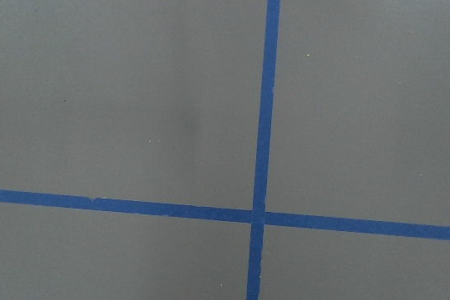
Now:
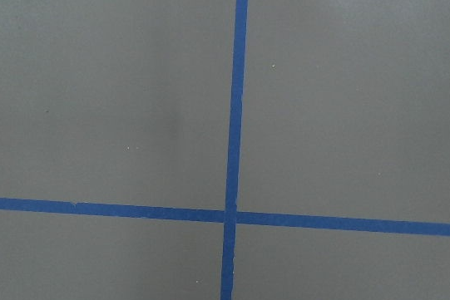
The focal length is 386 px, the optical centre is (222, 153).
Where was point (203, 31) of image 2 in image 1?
[232, 17]
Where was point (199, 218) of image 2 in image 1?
[224, 217]
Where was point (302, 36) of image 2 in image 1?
[340, 23]
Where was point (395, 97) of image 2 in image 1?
[441, 92]
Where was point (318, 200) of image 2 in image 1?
[353, 202]
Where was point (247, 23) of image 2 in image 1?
[280, 8]
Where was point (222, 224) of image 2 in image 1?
[249, 225]
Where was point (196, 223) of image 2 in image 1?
[222, 222]
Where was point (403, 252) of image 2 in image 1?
[444, 259]
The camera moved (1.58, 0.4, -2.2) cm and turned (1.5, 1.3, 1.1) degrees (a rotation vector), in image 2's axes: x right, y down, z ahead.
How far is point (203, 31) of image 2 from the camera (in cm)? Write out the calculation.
Match in image 1: (232, 17)
Lens distortion: small
Corrected for the turn = (232, 17) rotated by (-1.5, -1.3, -1.1) degrees = (221, 28)
Parallax in x = 221 - 203 = 18 px
Pixels from centre = 221 - 222 = -1 px
Depth = (focal length × move right - pixels from centre × move ahead) / parallax = (386 × 1.58 - (-1) × (-2.2)) / 18 = (609.88 - 2.2) / 18 = 607.68 / 18 = 33.8 cm
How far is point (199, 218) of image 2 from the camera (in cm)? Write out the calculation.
Match in image 1: (224, 217)
Lens distortion: small
Corrected for the turn = (224, 217) rotated by (-1.5, -1.3, -1.1) degrees = (217, 227)
Parallax in x = 217 - 199 = 18 px
Pixels from centre = 217 - 222 = -5 px
Depth = (focal length × move right - pixels from centre × move ahead) / parallax = (386 × 1.58 - (-5) × (-2.2)) / 18 = (609.88 - 11) / 18 = 598.88 / 18 = 33.3 cm
